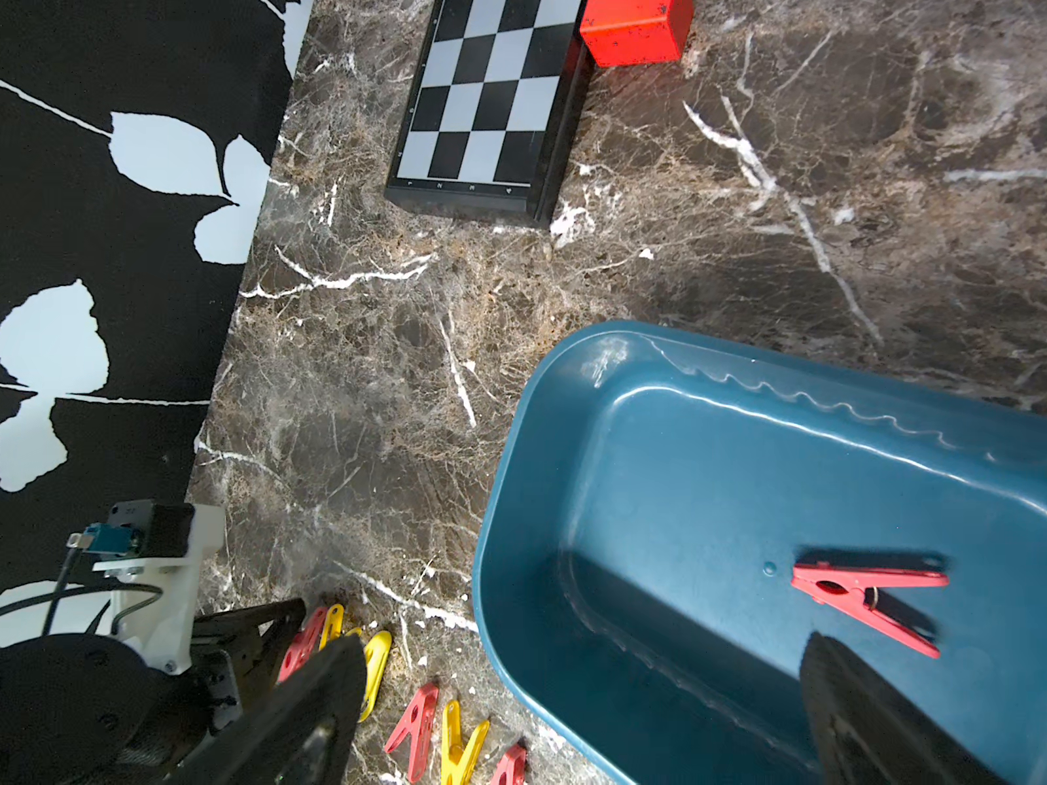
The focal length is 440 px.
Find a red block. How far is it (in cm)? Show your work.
Position in the image: (632, 31)
Endpoints: (580, 33), (688, 33)
Span in pixels = 688 − 580 = 108 px
Real span ≈ 6.4 cm
Depth = focal length × real span / span in pixels = 440 × 6.4 / 108 = 26.1 cm
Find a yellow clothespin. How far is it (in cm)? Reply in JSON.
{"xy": [457, 756], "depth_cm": 27.8}
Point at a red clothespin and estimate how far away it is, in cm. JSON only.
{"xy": [837, 587], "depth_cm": 19.5}
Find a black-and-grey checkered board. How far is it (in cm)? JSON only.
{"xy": [501, 42], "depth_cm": 29.6}
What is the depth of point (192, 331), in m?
0.510
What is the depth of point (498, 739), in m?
0.274
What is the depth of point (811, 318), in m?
0.219
